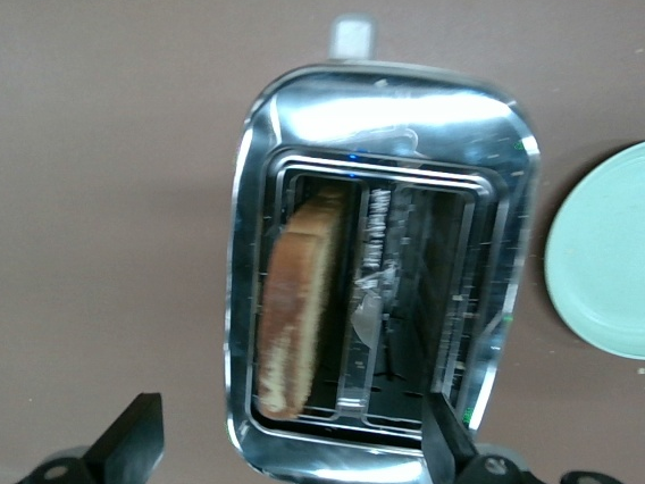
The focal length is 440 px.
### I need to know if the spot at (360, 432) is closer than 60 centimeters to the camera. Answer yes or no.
Yes

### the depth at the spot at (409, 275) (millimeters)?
About 255 millimeters

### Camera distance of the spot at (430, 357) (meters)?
About 0.249 meters

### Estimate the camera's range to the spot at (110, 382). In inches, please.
About 18.8 inches

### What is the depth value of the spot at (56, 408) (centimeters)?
About 49.2 centimeters

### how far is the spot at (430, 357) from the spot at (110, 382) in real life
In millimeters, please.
About 380 millimeters

